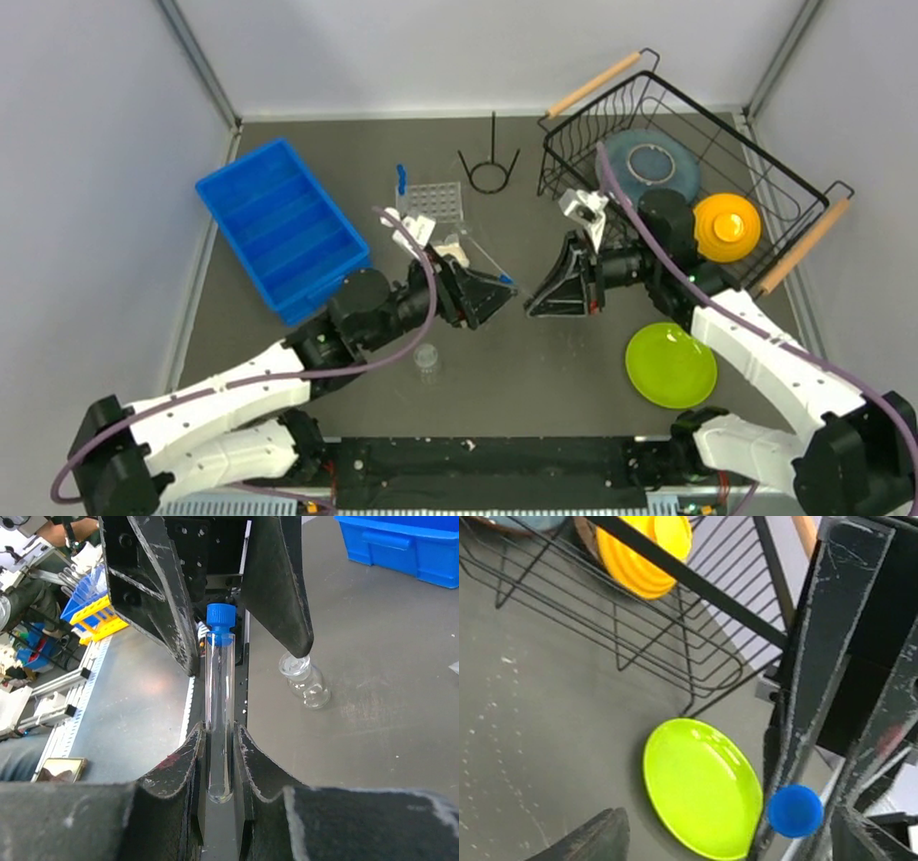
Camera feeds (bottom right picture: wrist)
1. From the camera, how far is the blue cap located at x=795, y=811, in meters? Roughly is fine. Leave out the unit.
0.13
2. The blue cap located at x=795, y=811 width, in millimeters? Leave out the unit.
14
